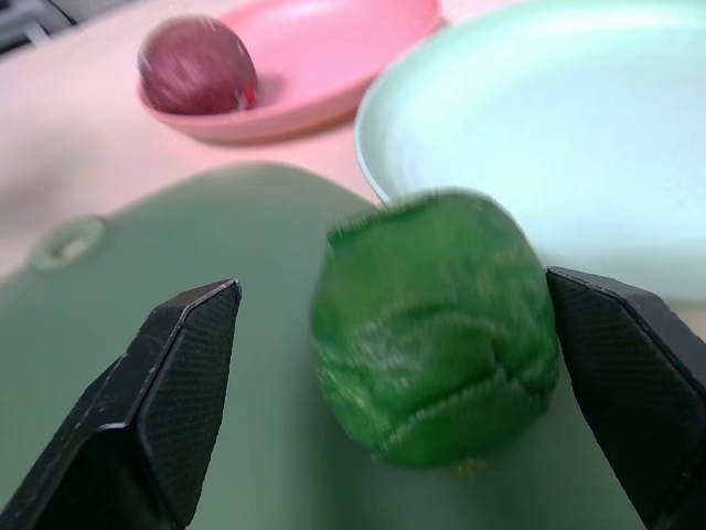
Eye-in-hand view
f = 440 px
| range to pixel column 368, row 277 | 8 centimeters |
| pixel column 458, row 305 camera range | 8 centimeters |
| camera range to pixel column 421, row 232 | 9 centimeters |
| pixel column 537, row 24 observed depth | 23 centimeters |
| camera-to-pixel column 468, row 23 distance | 23 centimeters |
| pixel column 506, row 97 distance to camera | 21 centimeters |
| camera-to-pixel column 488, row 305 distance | 8 centimeters |
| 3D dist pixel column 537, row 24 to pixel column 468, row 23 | 4 centimeters |
